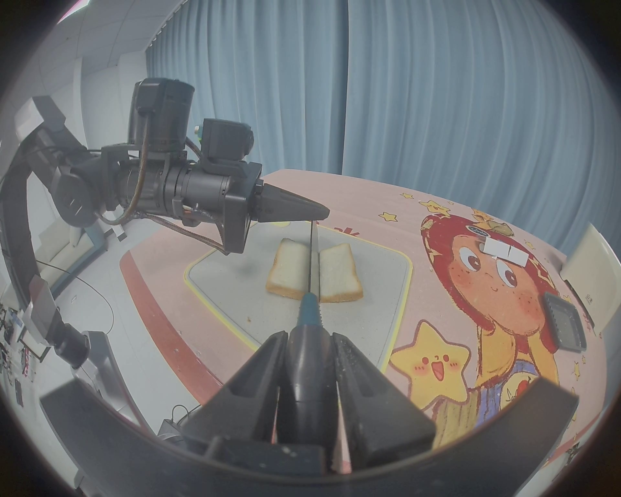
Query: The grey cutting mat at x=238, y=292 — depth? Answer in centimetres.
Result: 17.5 centimetres.
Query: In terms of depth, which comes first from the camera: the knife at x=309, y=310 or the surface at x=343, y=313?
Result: The knife at x=309, y=310.
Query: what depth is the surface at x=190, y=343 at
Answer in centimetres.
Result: 12.7 centimetres.
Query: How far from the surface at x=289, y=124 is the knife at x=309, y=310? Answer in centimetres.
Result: 125.1 centimetres.
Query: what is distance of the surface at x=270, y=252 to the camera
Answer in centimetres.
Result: 22.7 centimetres.
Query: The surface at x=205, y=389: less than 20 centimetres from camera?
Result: Yes.
